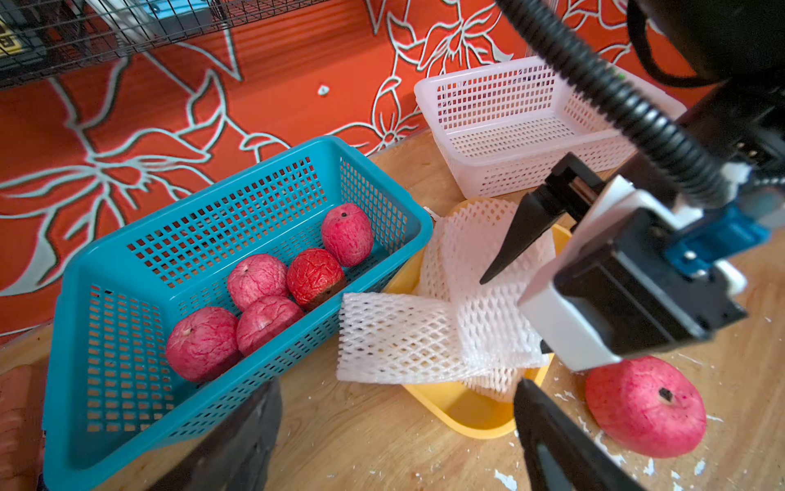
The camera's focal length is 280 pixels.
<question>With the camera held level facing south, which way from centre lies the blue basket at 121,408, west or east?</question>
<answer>east</answer>
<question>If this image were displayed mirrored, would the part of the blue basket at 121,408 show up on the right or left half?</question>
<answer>right</answer>
